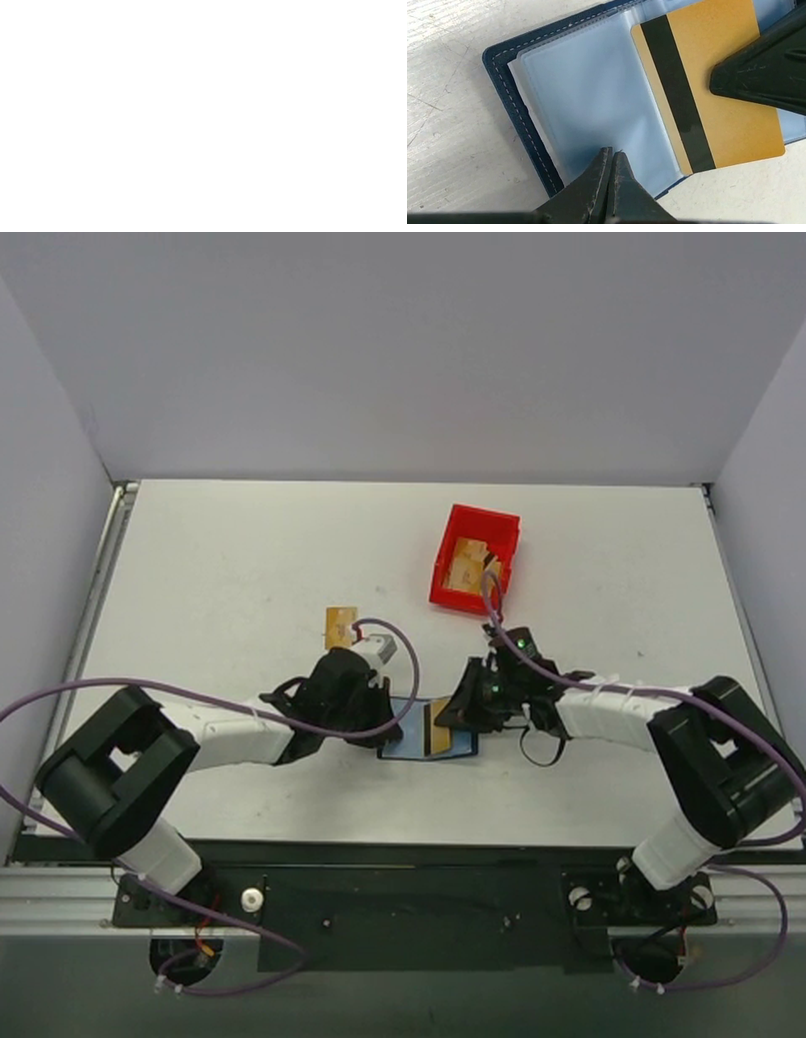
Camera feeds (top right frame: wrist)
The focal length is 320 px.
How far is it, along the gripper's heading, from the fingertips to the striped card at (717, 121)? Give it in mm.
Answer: For the fingertips to be even with the striped card at (717, 121), the arm must advance 16 millimeters.
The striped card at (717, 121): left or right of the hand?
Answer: Measured against the claw, the striped card at (717, 121) lies right.
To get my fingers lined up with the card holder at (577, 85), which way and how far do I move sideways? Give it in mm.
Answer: The sideways correction needed to align the end effector with the card holder at (577, 85) is 15 millimeters left.
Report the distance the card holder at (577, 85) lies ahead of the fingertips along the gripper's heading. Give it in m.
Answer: The fingertips would draw even with the card holder at (577, 85) after a forward move of 0.016 meters.
